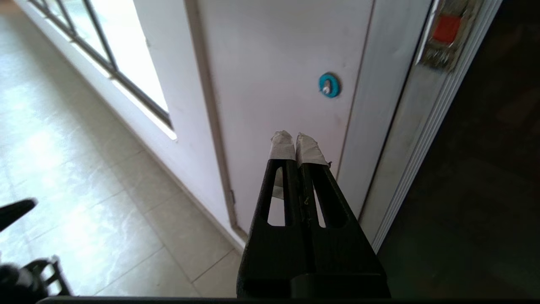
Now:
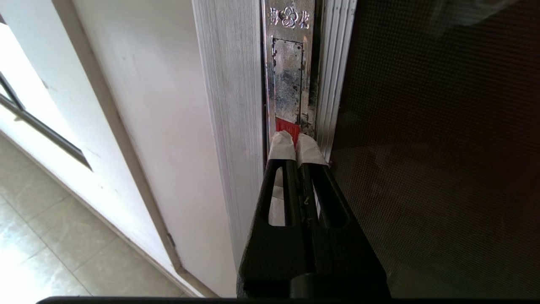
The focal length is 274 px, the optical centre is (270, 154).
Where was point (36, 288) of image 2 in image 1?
[115, 221]
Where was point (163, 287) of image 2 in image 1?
[217, 240]
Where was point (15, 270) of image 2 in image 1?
[102, 204]
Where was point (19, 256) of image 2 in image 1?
[105, 194]
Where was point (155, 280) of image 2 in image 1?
[210, 233]
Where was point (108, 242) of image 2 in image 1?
[173, 195]
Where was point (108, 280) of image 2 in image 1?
[171, 226]
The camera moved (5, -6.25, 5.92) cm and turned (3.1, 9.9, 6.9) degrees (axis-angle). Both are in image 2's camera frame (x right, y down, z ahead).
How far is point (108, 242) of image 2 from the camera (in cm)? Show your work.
Match in image 1: (173, 195)
Lens distortion: small
Corrected for the turn = (173, 195) rotated by (-3.1, -9.9, -6.9) degrees = (122, 230)
Shift in x = 122 - 108 = 14 px
Pixels from centre = 122 - 270 = -148 px
Depth = (focal length * move right - pixels from centre * move ahead) / shift = (274 * 5 - (-148) * 5.92) / 14 = (1370 - (-876.16)) / 14 = 2246.16 / 14 = 160.4 cm
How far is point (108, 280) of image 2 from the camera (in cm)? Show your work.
Match in image 1: (171, 226)
Lens distortion: small
Corrected for the turn = (171, 226) rotated by (-3.1, -9.9, -6.9) degrees = (123, 264)
Shift in y = 264 - 280 = -16 px
Pixels from centre = 264 - 154 = 110 px
Depth = (focal length * move down - pixels from centre * move ahead) / shift = (274 * (-6.25) - 110 * 5.92) / (-16) = (-1712.5 - 651.2) / (-16) = -2363.7 / (-16) = 147.7 cm
